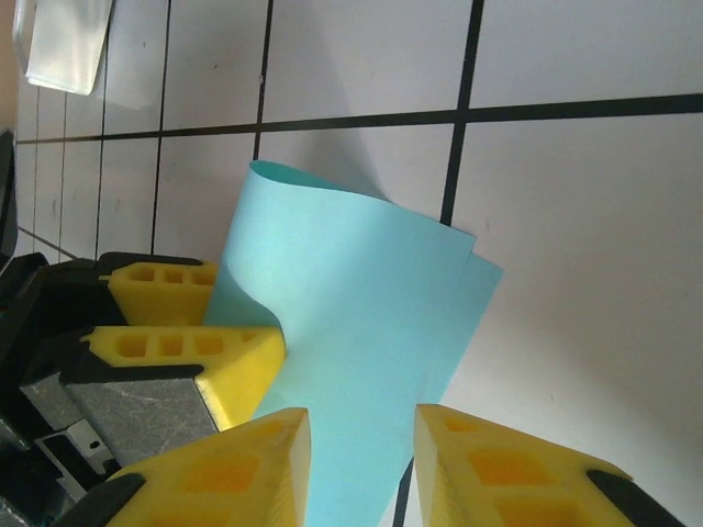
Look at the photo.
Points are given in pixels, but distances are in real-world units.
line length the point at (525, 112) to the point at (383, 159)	0.05 m
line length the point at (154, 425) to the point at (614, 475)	0.12 m
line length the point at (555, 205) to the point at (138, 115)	0.27 m
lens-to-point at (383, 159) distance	0.14 m
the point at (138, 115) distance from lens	0.28 m
